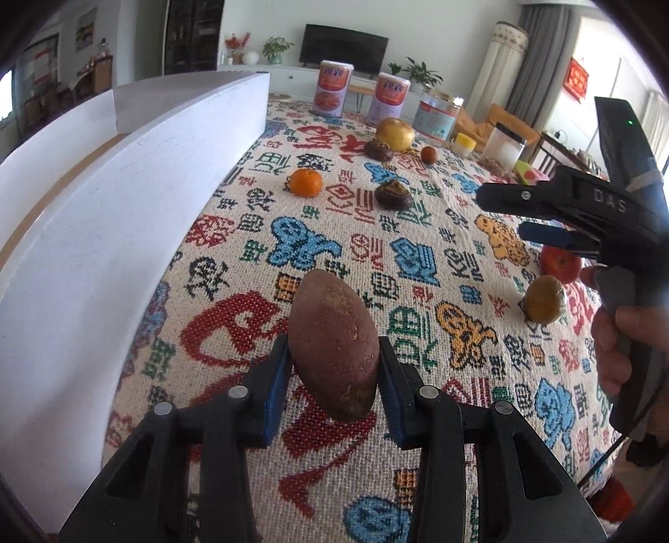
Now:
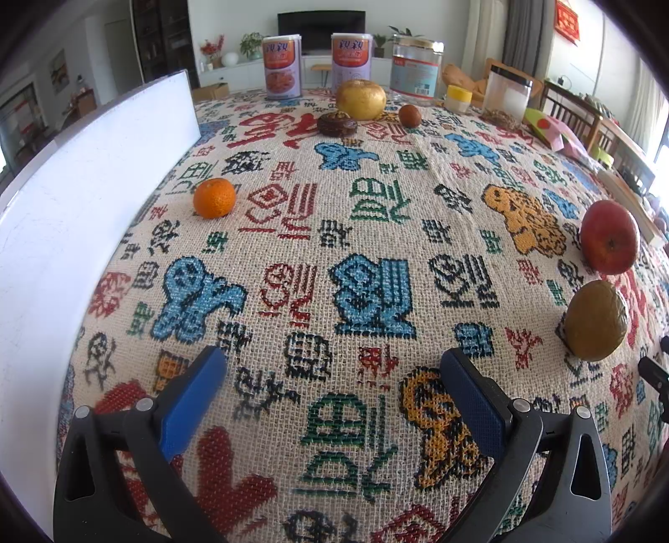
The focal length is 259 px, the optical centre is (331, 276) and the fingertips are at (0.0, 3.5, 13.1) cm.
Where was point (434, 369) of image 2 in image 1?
[451, 304]
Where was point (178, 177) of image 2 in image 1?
[256, 159]
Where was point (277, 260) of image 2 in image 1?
[357, 231]
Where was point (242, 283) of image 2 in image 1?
[337, 241]
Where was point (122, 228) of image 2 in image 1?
[215, 186]
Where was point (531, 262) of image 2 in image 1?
[503, 264]
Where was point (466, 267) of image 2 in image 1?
[464, 258]
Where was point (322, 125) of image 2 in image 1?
[369, 149]
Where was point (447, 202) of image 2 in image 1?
[453, 220]
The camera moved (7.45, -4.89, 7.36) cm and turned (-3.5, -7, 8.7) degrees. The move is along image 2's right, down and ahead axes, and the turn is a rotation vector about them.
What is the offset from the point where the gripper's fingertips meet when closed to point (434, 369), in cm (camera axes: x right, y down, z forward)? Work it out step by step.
In image 1: (451, 304)
Lens distortion: too large to triangulate
Depth: about 10.8 cm
Right of the camera: about 4.8 cm
Down from the camera: about 4.3 cm
Offset = (right, down, depth) - fingertips = (4.8, 4.3, 10.8) - (0.0, 3.5, 13.1) = (4.8, 0.8, -2.3) cm
Would closing now pinch that exact spot? maybe
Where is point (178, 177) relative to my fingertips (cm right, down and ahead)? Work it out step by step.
In image 1: (256, 159)
Lens distortion: too large to triangulate
Depth: about 21.2 cm
Right of the camera: about -15.3 cm
Down from the camera: about -9.9 cm
Offset = (right, down, depth) - fingertips = (-15.3, -9.9, 21.2) - (0.0, 3.5, 13.1) = (-15.3, -13.4, 8.1) cm
Would closing now pinch that exact spot? no
